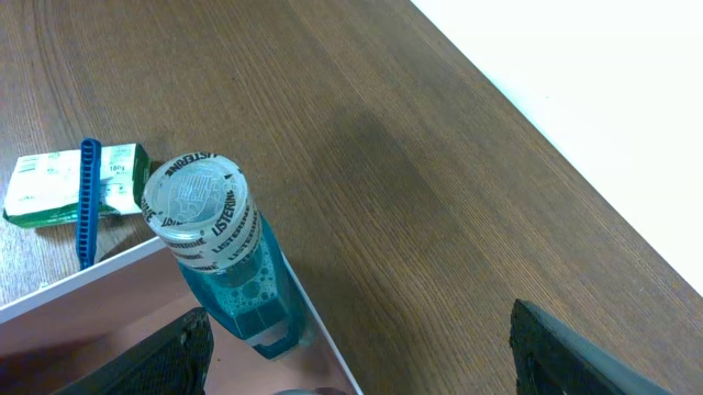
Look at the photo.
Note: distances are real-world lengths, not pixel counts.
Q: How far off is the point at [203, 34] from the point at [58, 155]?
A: about 20.5 centimeters
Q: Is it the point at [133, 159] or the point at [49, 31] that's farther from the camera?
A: the point at [49, 31]
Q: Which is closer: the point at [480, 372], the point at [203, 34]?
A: the point at [480, 372]
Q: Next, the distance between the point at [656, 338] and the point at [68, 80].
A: about 57.4 centimeters
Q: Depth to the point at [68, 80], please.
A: about 34.8 centimeters
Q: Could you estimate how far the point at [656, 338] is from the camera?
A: about 28.3 centimeters
